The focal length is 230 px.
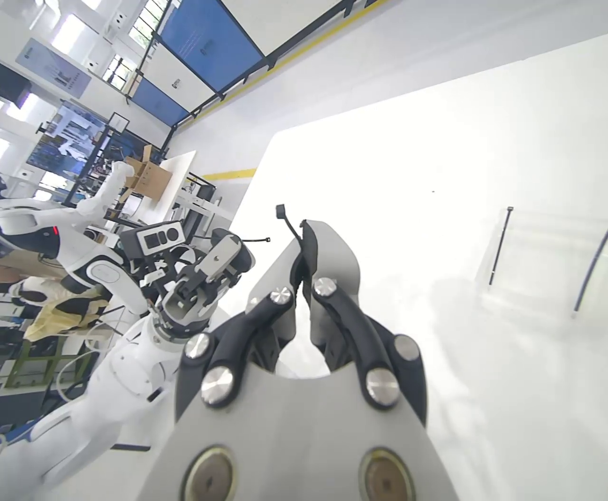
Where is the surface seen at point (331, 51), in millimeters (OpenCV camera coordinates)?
(213, -1678, 1891)

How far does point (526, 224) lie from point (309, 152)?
457 millimetres

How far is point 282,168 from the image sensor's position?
627 millimetres

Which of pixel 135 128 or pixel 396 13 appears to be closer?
pixel 396 13

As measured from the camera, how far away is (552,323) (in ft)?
0.720

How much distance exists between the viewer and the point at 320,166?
524 millimetres

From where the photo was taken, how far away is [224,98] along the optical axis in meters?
3.251

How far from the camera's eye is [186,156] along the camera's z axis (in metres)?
1.459

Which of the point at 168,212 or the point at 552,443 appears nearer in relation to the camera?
the point at 552,443

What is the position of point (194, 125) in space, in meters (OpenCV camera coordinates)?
(-2.034, -2.053, 3.807)

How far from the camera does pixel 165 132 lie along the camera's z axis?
14.893ft

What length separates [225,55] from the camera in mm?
2709

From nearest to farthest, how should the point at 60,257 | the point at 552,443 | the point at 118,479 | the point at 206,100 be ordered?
the point at 552,443
the point at 60,257
the point at 118,479
the point at 206,100

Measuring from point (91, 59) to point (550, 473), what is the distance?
6600 mm

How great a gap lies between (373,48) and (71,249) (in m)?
2.506

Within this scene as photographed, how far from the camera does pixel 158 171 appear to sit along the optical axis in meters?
1.442

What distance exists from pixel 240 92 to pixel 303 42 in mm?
1128

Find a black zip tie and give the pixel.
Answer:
[283,216]
